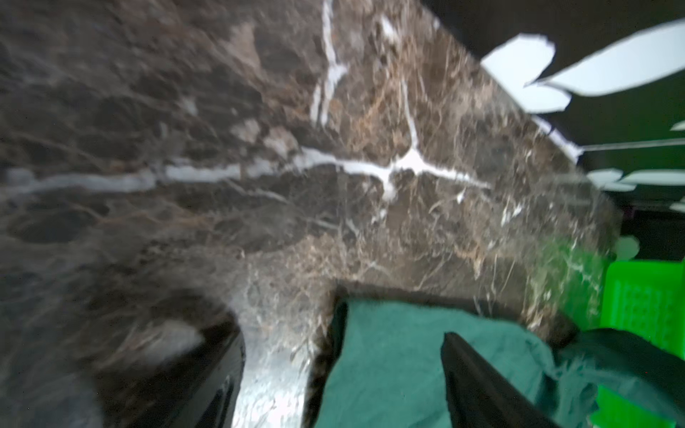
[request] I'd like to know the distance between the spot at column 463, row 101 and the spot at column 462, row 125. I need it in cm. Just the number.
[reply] 1.6
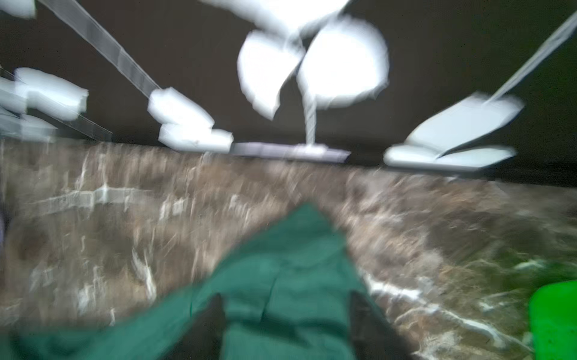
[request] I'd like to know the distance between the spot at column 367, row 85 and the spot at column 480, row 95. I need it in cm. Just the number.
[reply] 9.7
